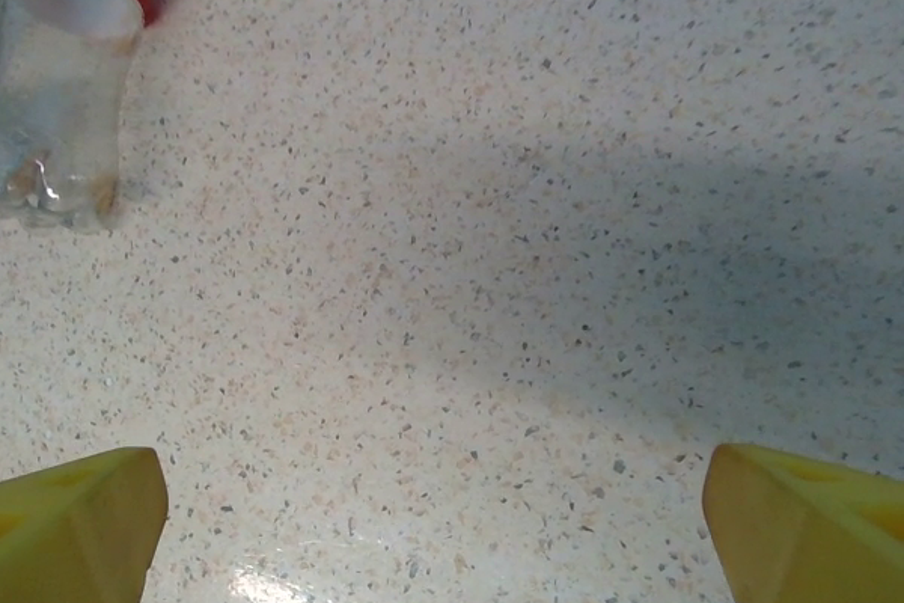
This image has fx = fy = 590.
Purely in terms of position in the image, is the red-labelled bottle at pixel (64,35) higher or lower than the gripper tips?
The red-labelled bottle at pixel (64,35) is higher in the image.
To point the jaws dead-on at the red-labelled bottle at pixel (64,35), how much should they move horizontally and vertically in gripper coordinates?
Move 164 mm left and 46 mm up.
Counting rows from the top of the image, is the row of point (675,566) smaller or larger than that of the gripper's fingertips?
The row number is larger for point (675,566).
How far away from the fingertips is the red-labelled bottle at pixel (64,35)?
Looks like 271 mm.
